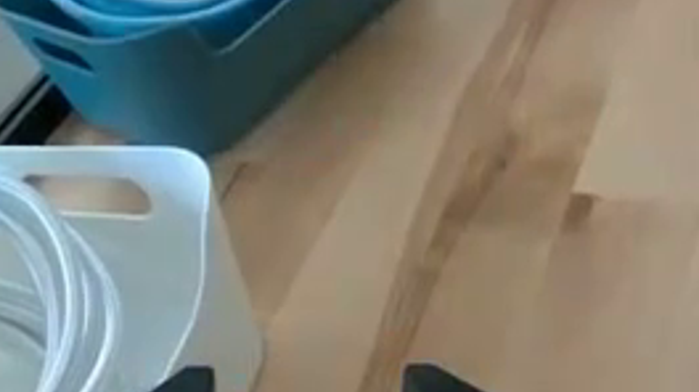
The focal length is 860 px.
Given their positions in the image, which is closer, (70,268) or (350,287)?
(70,268)

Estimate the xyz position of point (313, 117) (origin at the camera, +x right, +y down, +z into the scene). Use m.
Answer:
(-0.018, -0.036, 0.402)

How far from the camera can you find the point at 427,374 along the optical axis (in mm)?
105

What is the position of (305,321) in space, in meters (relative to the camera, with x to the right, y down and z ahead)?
(-0.017, 0.047, 0.316)

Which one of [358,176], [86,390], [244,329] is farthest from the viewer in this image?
[358,176]

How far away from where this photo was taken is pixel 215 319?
0.261m

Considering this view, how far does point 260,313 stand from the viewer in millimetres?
324

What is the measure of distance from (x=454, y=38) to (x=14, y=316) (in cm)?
24.1

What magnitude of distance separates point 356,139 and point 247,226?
6.3cm

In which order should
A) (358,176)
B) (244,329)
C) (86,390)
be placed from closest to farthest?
(86,390) < (244,329) < (358,176)

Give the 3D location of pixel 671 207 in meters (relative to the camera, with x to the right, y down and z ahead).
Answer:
(0.109, 0.005, 0.315)

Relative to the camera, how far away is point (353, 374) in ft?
0.966

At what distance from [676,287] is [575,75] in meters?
0.117

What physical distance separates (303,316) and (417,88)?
5.12 inches

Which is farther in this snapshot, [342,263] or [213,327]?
[342,263]

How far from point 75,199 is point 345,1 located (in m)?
0.175

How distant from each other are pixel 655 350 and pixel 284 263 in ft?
0.448

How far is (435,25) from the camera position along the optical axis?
1.406 ft

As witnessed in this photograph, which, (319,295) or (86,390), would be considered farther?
(319,295)

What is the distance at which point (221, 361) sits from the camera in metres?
0.268

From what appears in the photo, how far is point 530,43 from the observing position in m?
0.399

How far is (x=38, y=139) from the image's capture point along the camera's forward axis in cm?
44.2

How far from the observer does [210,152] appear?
0.398 metres
